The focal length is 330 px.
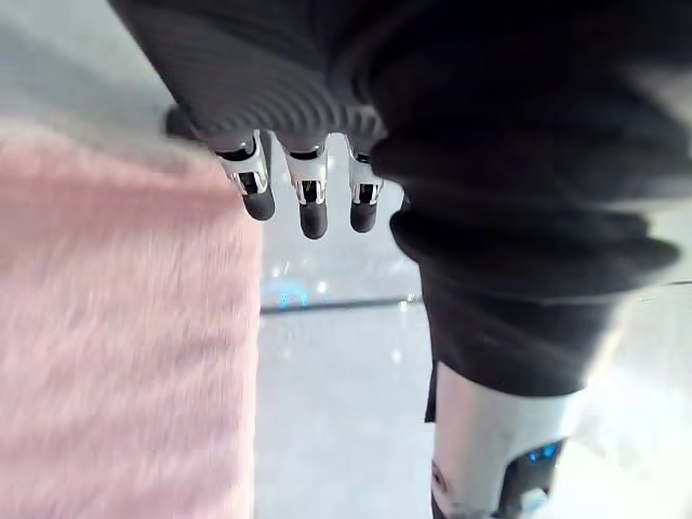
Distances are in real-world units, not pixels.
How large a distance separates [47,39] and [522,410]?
0.740 feet

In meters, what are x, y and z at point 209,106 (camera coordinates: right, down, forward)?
(-0.035, -0.039, 0.078)

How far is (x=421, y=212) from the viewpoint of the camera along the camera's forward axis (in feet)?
0.206

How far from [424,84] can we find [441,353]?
0.054m

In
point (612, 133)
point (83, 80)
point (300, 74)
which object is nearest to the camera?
point (612, 133)

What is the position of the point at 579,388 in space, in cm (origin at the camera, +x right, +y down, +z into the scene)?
(4.4, 2.3, 6.4)

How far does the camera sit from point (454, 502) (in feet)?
0.270

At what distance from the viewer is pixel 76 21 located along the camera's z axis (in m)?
0.146

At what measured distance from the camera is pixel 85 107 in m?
0.146

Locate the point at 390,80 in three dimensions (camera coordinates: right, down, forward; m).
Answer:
(0.006, -0.031, 0.053)

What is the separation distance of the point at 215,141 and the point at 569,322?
0.330 ft

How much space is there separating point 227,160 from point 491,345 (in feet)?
0.351

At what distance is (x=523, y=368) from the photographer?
63mm

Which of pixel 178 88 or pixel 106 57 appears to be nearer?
pixel 178 88

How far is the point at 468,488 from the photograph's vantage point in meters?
0.078

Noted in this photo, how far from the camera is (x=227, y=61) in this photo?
0.061m

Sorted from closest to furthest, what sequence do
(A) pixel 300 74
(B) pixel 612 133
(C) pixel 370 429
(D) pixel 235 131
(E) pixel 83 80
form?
1. (B) pixel 612 133
2. (A) pixel 300 74
3. (D) pixel 235 131
4. (E) pixel 83 80
5. (C) pixel 370 429

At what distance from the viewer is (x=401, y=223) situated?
6.8 centimetres

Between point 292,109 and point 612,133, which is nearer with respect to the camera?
point 612,133

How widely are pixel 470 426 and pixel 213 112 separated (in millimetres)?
95

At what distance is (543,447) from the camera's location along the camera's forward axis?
68mm

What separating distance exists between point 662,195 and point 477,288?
0.098ft

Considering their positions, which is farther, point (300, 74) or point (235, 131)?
point (235, 131)
